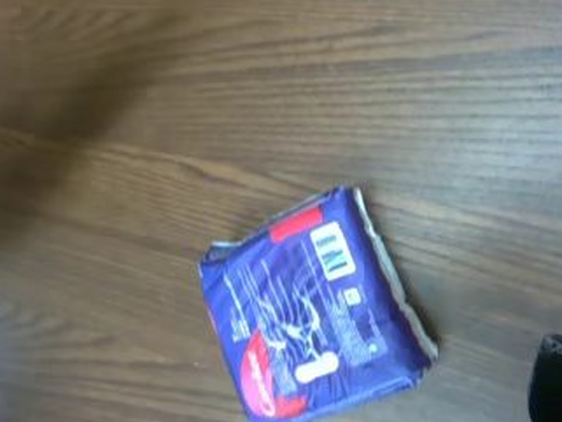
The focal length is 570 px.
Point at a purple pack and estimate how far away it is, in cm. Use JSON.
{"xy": [326, 345], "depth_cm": 35.3}
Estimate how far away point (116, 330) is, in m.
0.488
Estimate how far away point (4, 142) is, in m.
0.561
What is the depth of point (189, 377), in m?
0.456
